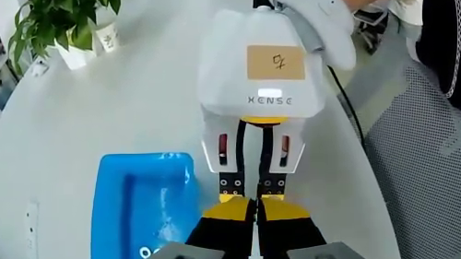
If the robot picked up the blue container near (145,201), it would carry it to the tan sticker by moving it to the right in the frame.
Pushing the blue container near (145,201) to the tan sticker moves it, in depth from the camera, closer
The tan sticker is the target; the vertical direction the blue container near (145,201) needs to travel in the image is up.
